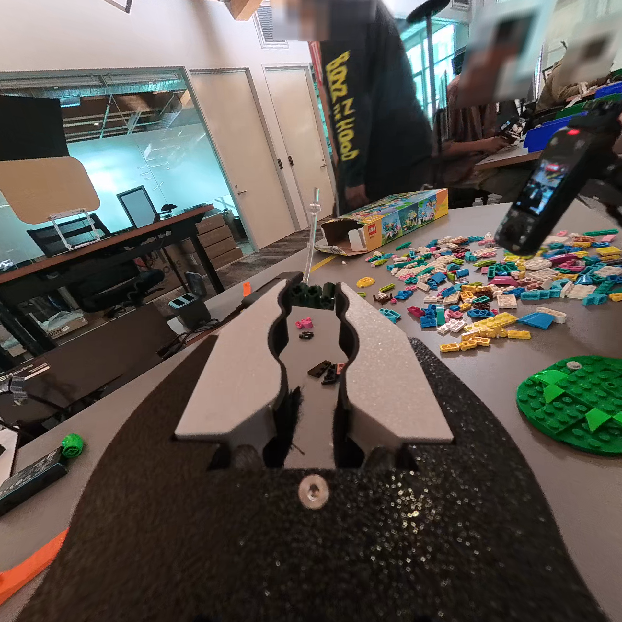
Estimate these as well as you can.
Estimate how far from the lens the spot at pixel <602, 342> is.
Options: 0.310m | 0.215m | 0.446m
0.215m
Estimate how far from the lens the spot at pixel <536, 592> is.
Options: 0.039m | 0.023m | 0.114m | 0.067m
0.039m
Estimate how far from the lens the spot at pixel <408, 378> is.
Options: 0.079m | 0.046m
0.079m
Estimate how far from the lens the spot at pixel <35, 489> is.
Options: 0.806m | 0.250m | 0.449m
0.250m
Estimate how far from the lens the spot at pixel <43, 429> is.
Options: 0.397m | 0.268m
0.397m
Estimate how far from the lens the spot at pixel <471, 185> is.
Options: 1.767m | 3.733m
1.767m
